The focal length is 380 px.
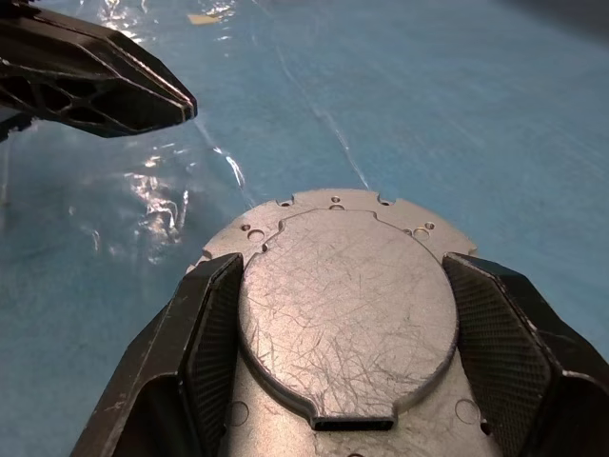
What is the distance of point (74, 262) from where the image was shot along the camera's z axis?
0.549 ft

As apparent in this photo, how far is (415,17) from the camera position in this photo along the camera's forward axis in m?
0.338

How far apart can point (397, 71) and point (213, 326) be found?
0.254 metres

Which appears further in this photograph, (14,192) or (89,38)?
(14,192)

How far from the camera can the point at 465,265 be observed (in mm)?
90

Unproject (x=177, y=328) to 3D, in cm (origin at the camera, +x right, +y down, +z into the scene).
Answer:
(-2.2, 1.8, 6.8)

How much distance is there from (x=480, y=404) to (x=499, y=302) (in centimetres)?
2.2

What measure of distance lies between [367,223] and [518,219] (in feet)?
0.359

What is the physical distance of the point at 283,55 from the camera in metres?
0.292

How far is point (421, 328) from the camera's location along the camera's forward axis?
0.085 m

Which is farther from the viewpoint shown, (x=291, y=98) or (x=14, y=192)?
(x=291, y=98)

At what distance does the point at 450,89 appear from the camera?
25.6cm

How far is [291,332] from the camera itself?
3.32 inches

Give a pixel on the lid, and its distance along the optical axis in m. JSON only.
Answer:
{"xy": [347, 315], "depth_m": 0.087}

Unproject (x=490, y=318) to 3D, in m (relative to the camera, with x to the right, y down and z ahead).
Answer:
(0.039, 0.018, 0.077)

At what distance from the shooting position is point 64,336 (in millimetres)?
144

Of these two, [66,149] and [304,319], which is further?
[66,149]

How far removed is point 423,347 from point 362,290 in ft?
0.062
